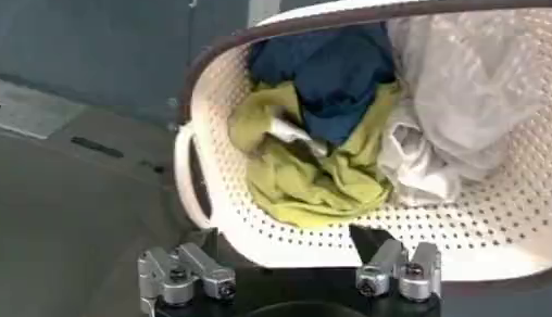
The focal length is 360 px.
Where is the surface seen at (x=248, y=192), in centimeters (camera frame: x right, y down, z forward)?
(-4.0, 4.8, 51.1)

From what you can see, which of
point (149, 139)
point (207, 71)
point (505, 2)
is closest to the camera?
point (505, 2)

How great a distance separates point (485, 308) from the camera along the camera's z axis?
679 mm

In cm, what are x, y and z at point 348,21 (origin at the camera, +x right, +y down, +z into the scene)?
(5.5, -10.4, 27.1)

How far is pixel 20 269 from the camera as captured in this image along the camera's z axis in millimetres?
396

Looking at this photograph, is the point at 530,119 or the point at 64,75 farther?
the point at 64,75

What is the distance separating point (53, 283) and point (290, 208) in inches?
11.63

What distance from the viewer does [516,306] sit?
66.9 cm

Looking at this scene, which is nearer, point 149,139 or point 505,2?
point 505,2

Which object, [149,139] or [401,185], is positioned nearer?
[401,185]

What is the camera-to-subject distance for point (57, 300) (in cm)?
38.2

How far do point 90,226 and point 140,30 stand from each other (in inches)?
12.22

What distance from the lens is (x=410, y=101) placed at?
1.451 ft

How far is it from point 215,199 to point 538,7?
1.153ft

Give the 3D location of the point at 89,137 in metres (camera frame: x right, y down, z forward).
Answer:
(-0.300, -0.034, 0.571)

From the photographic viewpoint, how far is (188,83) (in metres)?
0.32

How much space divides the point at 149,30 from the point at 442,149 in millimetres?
464

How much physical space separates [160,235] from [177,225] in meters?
0.03

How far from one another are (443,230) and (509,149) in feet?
0.45

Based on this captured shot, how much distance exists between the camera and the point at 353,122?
447 mm

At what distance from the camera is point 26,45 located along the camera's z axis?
59.9 cm

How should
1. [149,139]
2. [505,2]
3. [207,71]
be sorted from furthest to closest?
[149,139]
[207,71]
[505,2]

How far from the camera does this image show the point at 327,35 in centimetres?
43.5
